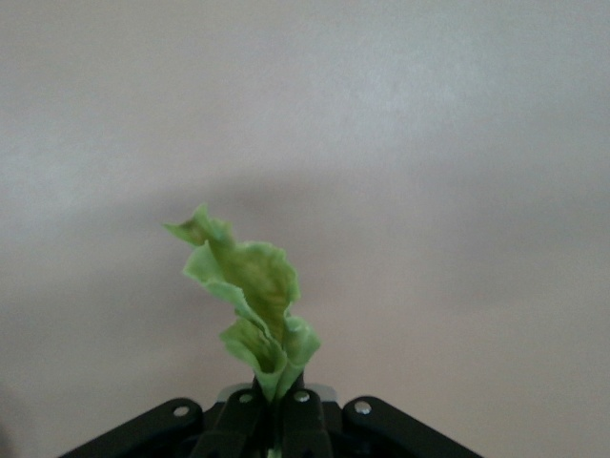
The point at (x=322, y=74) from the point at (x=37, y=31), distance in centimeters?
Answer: 23.1 cm or so.
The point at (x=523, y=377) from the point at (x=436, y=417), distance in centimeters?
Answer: 9.2 cm or so.
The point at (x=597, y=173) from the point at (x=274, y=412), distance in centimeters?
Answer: 33.1 cm or so.
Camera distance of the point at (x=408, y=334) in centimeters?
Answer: Somewhere near 34.1 cm.
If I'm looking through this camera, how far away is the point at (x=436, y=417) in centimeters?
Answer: The point at (x=436, y=417) sits about 36.0 cm away.
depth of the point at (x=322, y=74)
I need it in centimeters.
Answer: The depth is 29.5 cm.
